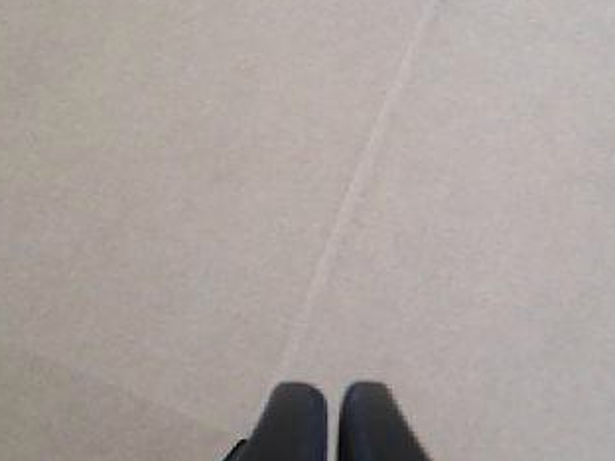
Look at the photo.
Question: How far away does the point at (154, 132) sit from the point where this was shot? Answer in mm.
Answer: 285

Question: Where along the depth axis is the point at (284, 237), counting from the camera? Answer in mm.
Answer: 279

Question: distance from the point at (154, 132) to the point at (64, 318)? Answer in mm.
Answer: 59

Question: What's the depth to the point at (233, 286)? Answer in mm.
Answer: 276

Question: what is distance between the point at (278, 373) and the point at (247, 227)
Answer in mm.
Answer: 42

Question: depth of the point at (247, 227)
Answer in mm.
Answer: 280

